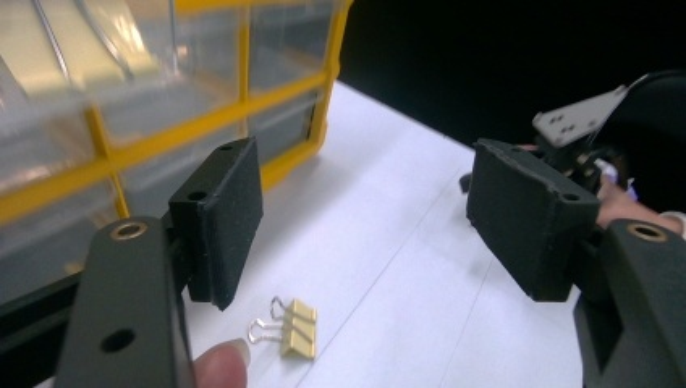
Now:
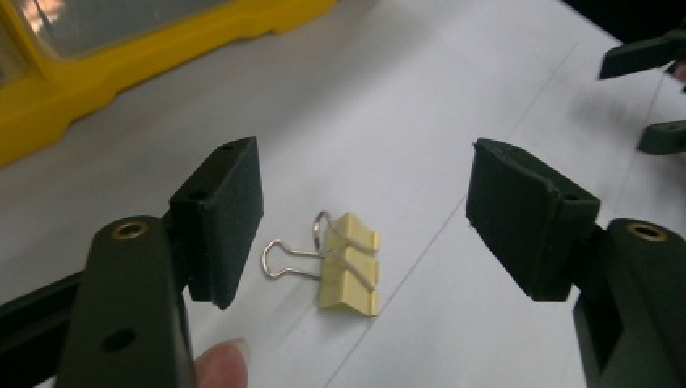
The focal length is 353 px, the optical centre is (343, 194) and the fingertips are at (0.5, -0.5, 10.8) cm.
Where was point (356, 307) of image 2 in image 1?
[301, 351]
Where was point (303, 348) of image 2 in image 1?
[272, 380]
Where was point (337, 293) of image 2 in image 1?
[288, 343]
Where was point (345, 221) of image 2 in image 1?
[292, 303]
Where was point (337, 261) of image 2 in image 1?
[287, 325]
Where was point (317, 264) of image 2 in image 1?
[280, 333]
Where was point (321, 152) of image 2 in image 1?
[280, 265]
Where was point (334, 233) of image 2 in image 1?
[285, 310]
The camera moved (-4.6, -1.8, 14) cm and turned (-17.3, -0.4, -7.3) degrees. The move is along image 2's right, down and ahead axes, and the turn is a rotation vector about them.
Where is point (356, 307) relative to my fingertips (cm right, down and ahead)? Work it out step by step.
Same point in image 1: (301, 351)
Lens distortion: small
Without the rotation = (301, 351) rotated by (17.3, 0.4, 7.3) degrees = (295, 230)
Parallax in y = 230 − 307 = -77 px
Pixels from centre = 230 − 194 = 36 px
Depth = (focal length × move down − pixels from centre × move ahead) / parallax = (353 × (-1.8) − 36 × 14) / (-77) = (-635.4 − 504) / (-77) = -1139.4 / (-77) = 14.8 cm
Right of the camera = (x − centre x) × depth / focal length = (356 − 343) × 14.8 / 353 = 0.5 cm
Down from the camera = (y − centre y) × depth / focal length = (307 − 194) × 14.8 / 353 = 4.7 cm
From the fingertips = (right, down, depth) − fingertips = (0.5, 4.7, 14.8) − (0.5, -0.5, 10.8) = (0.0, 5.2, 4.0) cm
Between the fingers? no
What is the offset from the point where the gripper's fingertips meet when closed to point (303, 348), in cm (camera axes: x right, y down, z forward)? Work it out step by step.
Same point in image 1: (272, 380)
Lens distortion: small
Without the rotation = (272, 380) rotated by (17.3, 0.4, 7.3) degrees = (267, 250)
Parallax in y = 250 − 348 = -98 px
Pixels from centre = 250 − 194 = 56 px
Depth = (focal length × move down − pixels from centre × move ahead) / parallax = (353 × (-1.8) − 56 × 14) / (-98) = (-635.4 − 784) / (-98) = -1419.4 / (-98) = 14.5 cm
Right of the camera = (x − centre x) × depth / focal length = (303 − 343) × 14.5 / 353 = -1.6 cm
Down from the camera = (y − centre y) × depth / focal length = (348 − 194) × 14.5 / 353 = 6.3 cm
From the fingertips = (right, down, depth) − fingertips = (-1.6, 6.3, 14.5) − (0.5, -0.5, 10.8) = (-2.1, 6.8, 3.7) cm
Between the fingers? no
